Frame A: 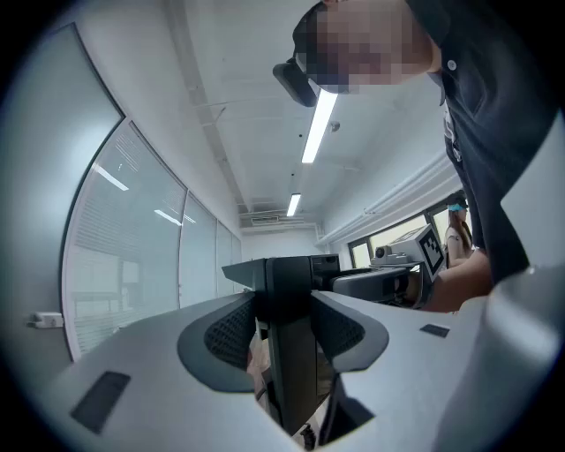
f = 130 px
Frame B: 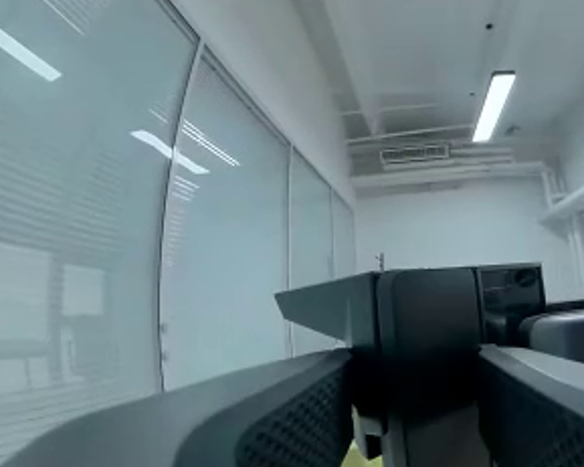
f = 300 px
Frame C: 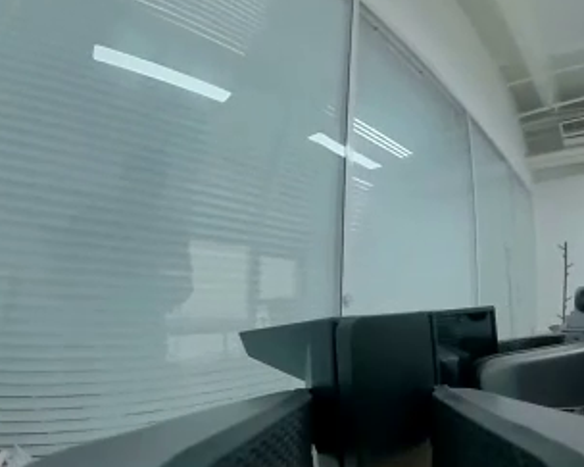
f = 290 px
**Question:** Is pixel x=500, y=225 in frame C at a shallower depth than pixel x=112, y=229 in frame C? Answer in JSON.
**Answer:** {"value": false}

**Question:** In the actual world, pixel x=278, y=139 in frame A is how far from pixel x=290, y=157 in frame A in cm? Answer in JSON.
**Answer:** {"value_cm": 54}

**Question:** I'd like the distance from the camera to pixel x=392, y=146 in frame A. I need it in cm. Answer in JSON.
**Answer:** {"value_cm": 179}

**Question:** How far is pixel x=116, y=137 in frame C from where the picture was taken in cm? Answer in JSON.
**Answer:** {"value_cm": 55}

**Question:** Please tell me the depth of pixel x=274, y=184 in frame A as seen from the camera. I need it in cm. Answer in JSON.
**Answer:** {"value_cm": 352}

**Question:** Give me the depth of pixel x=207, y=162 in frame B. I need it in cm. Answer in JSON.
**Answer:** {"value_cm": 144}

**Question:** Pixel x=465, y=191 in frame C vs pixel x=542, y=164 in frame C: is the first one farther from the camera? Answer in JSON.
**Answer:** {"value": false}

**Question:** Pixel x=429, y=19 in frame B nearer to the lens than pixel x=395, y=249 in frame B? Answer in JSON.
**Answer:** {"value": true}

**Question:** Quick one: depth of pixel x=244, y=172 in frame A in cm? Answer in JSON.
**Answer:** {"value_cm": 298}

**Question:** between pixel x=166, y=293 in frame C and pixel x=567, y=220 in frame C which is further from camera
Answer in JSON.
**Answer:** {"value": "pixel x=567, y=220 in frame C"}

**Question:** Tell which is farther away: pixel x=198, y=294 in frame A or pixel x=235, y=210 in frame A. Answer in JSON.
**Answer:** {"value": "pixel x=235, y=210 in frame A"}

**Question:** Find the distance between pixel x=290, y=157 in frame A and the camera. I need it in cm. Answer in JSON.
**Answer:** {"value_cm": 272}

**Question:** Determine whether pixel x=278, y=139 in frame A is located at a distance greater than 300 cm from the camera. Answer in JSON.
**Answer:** {"value": false}

